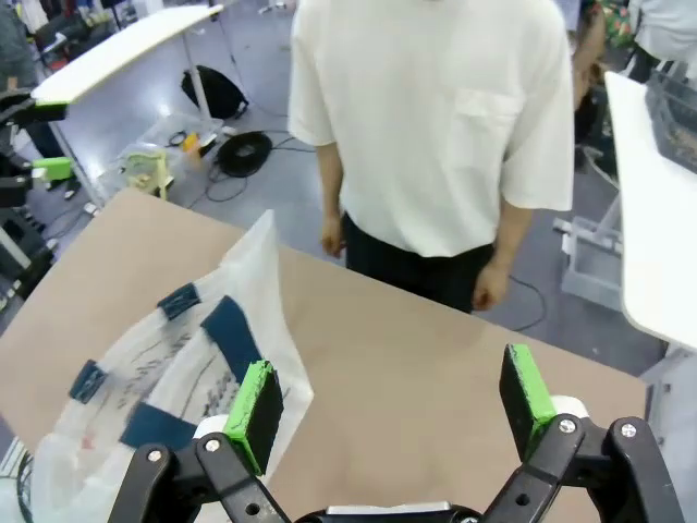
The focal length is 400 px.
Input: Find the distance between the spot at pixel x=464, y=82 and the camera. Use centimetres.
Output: ~45.7 centimetres
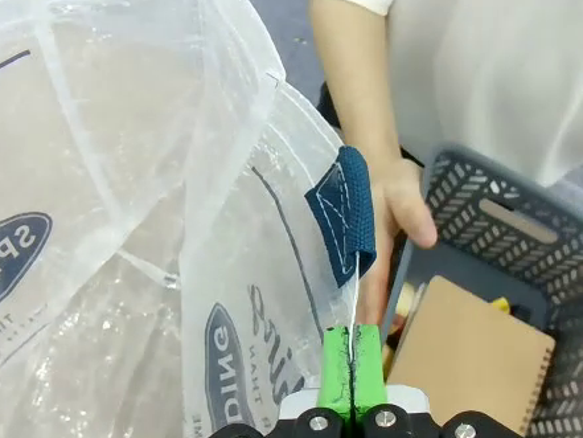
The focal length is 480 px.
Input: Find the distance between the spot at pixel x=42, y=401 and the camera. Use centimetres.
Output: ~32.7 centimetres
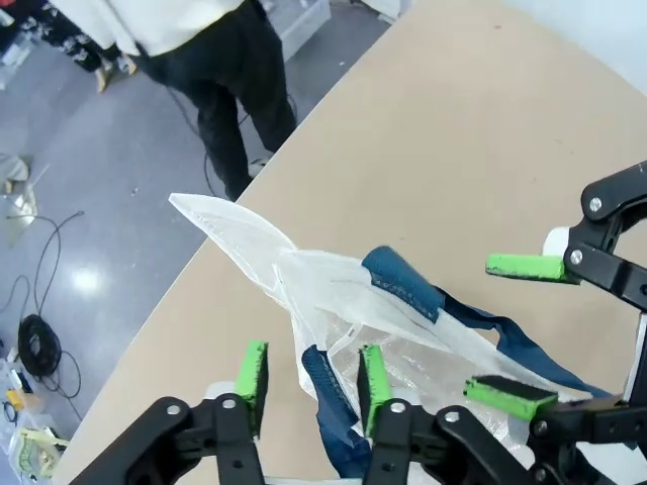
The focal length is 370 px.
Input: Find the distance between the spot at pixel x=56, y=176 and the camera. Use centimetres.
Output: ~171.4 centimetres
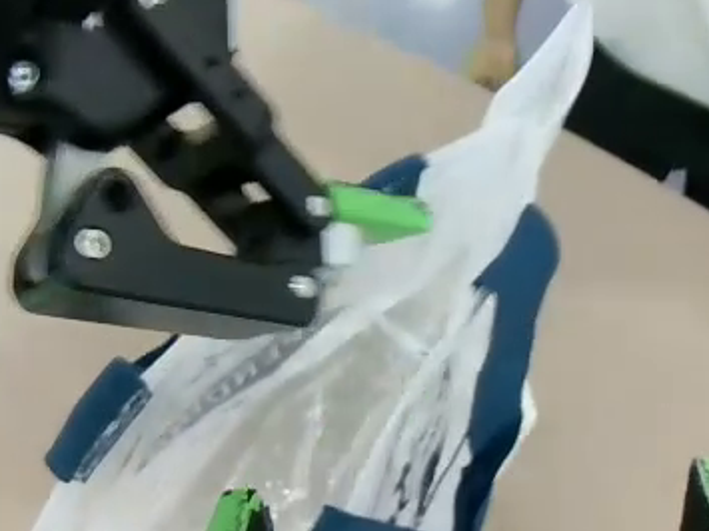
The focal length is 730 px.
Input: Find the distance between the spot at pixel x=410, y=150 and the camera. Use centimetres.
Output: ~59.2 centimetres
